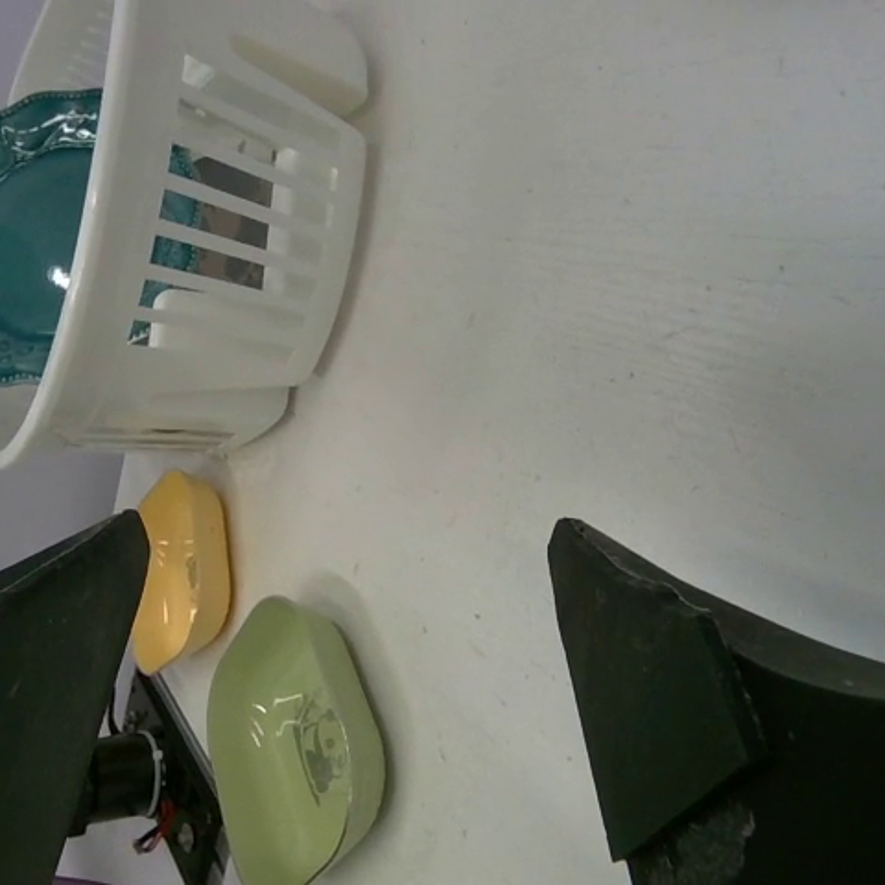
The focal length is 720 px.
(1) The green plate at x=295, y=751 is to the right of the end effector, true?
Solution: No.
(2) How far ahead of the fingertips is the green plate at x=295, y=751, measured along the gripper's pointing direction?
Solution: 5.1 centimetres.
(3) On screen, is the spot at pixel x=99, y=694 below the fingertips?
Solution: Yes.
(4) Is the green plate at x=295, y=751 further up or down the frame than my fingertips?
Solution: Down.
